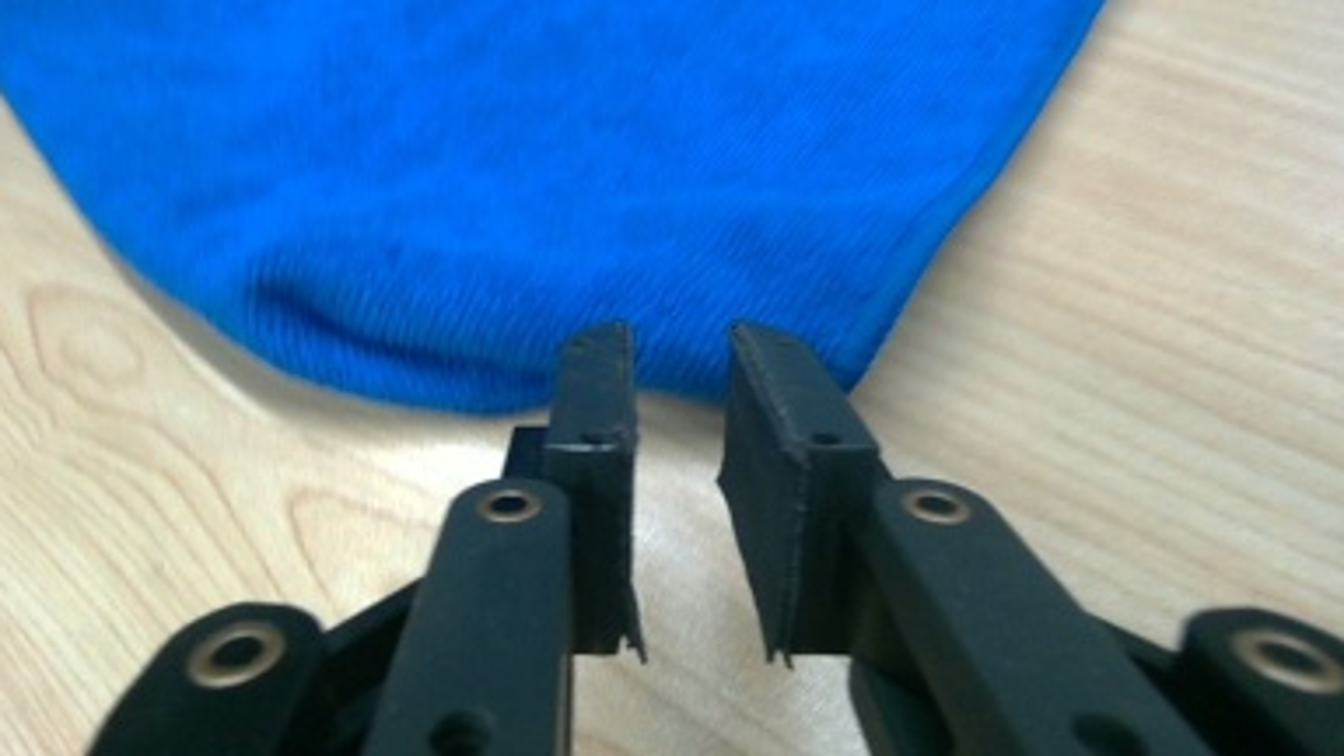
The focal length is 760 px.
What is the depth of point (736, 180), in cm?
17.8
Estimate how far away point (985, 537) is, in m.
0.065
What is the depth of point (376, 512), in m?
0.141
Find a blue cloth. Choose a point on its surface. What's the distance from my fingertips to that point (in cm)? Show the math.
Where the fingertips would meet: pixel (674, 379), depth: about 11.2 cm
Blue cloth: pixel (439, 134), depth: about 19.9 cm
Ahead = object depth - fingertip depth = 19.9 - 11.2 = 8.7 cm
Right of the fingertips: about -5.5 cm
Down from the fingertips: about -5.9 cm
Total distance = sqrt(ahead^2 + right^2 + down^2) = sqrt(8.7^2 + (-5.5)^2 + (-5.9)^2) = 11.9 cm
